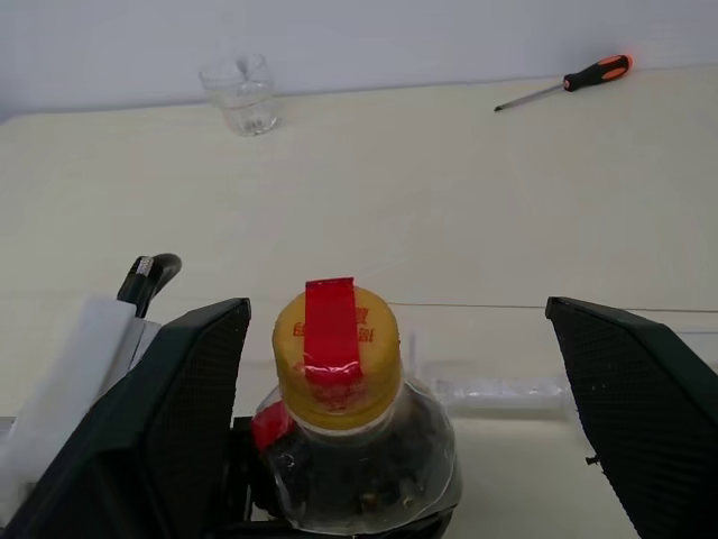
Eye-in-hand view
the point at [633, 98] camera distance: 50.6 cm.
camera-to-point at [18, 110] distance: 73.1 cm.
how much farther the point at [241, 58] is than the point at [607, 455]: 48.9 cm.
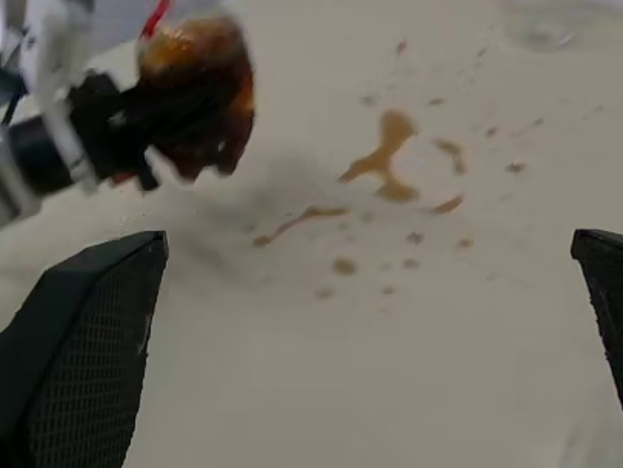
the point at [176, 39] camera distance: 36.0 cm.
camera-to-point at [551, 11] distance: 55.1 cm.
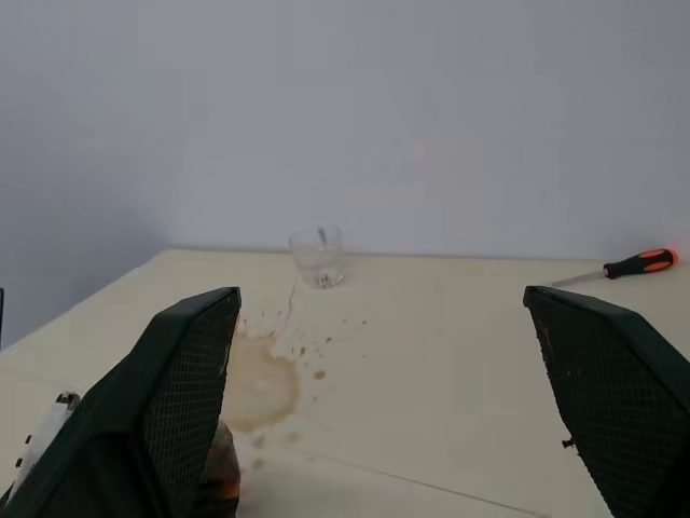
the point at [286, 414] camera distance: 43.9 cm.
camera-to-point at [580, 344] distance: 8.2 cm.
